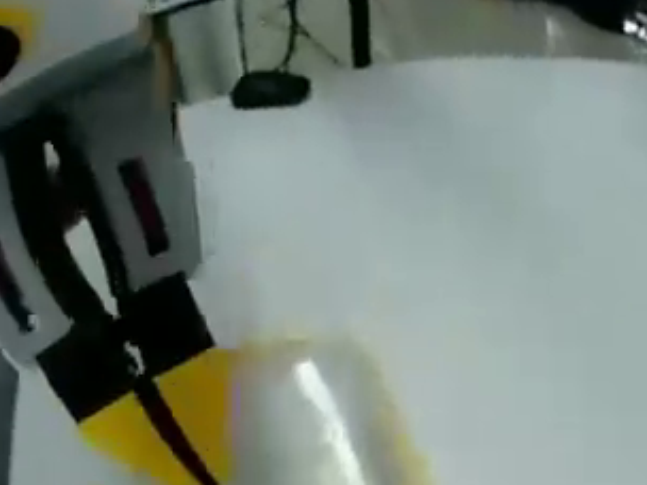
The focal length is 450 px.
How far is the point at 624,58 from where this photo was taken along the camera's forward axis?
2.904 meters

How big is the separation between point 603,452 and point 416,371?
0.409 feet

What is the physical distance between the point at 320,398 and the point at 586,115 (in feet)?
1.587

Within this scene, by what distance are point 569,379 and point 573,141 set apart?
31.0 centimetres

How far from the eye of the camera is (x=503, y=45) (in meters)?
2.884

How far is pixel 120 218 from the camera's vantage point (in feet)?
0.367

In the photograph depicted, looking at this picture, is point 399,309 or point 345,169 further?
point 345,169

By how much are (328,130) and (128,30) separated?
1.291 ft

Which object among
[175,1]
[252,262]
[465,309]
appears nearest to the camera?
[465,309]

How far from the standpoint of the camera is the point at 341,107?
510mm

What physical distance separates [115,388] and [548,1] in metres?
5.193

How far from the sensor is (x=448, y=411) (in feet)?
0.766

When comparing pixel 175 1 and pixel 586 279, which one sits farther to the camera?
pixel 175 1

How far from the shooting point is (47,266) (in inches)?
4.29

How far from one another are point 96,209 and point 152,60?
4.3 centimetres

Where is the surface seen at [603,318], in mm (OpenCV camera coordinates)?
(194, 45, 267)

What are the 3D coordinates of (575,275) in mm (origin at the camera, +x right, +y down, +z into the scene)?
(186, 18, 298)

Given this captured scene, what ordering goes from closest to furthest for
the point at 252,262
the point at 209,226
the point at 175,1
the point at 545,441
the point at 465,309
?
1. the point at 545,441
2. the point at 465,309
3. the point at 252,262
4. the point at 209,226
5. the point at 175,1

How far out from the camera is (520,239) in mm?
329

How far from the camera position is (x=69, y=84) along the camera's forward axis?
0.307 feet

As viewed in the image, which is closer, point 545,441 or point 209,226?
point 545,441

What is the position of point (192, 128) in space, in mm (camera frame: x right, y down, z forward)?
(-155, -140, 516)

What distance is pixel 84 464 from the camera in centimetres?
22.7
